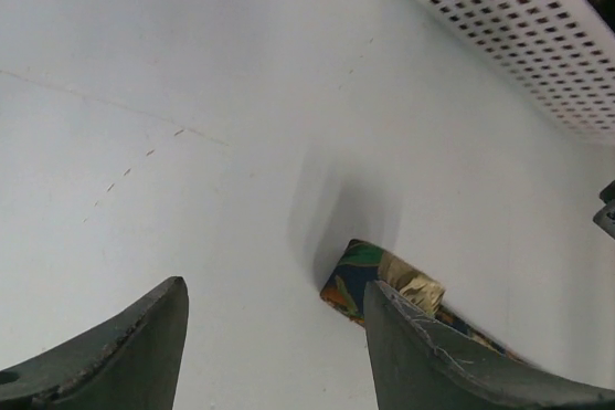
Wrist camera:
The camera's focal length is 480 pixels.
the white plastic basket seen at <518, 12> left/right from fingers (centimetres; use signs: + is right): 15.3
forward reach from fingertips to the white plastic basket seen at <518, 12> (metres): 0.213
